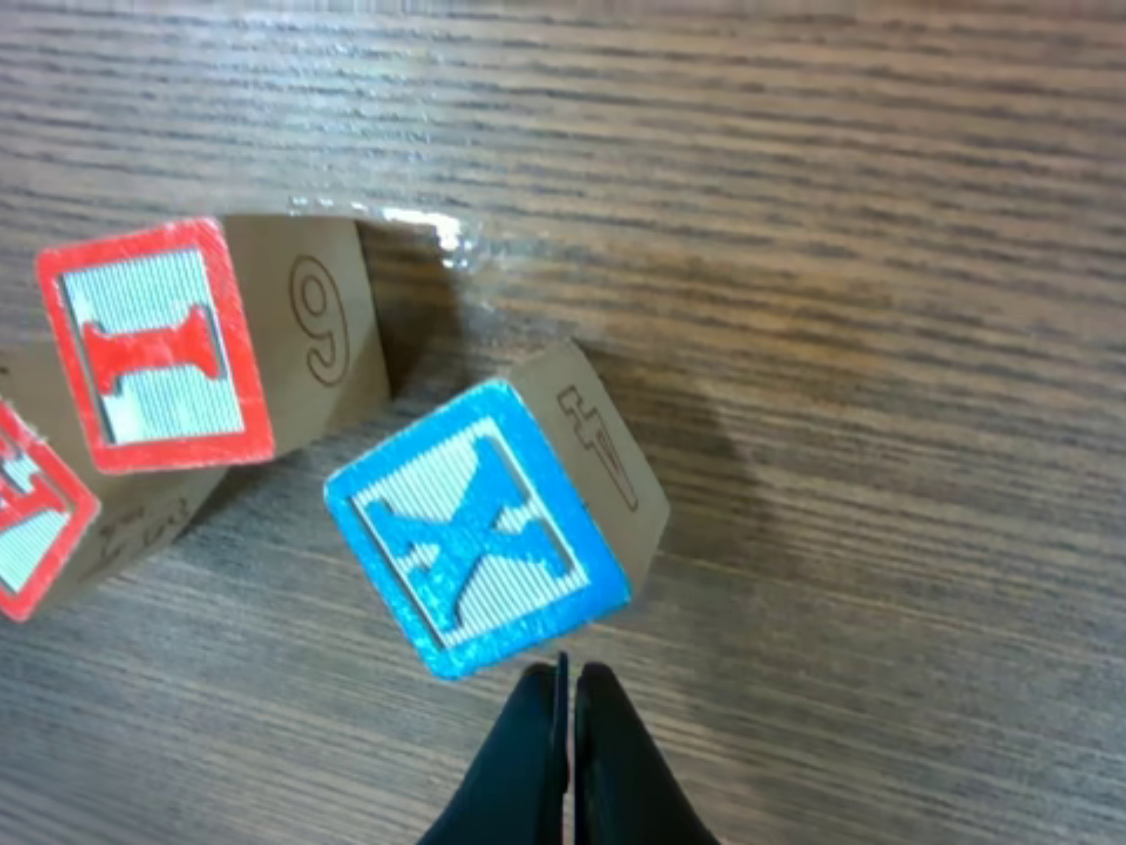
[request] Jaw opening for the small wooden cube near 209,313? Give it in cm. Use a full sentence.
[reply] The small wooden cube near 209,313 has a width of 3 cm.
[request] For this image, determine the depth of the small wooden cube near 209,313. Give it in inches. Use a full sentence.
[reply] Seen from the camera, the small wooden cube near 209,313 lies at a depth of 4 in.
